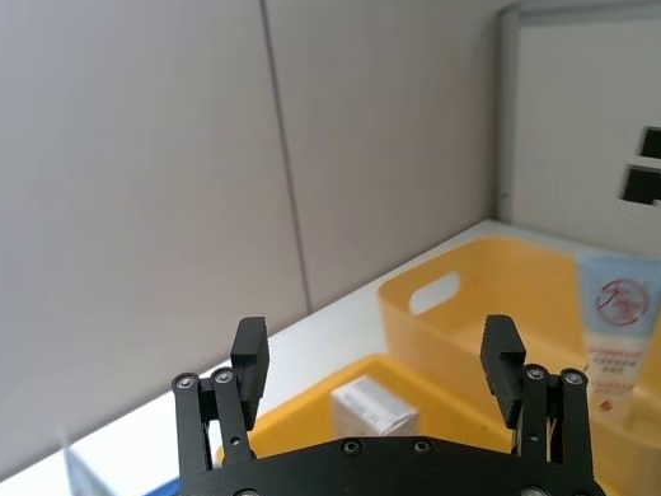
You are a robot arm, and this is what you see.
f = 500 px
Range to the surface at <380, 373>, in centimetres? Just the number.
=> 45.3
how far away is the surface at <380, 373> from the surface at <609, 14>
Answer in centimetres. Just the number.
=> 59.5
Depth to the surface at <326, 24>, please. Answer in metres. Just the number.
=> 0.581
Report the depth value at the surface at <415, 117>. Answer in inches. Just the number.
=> 28.7
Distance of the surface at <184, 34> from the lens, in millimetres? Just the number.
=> 477
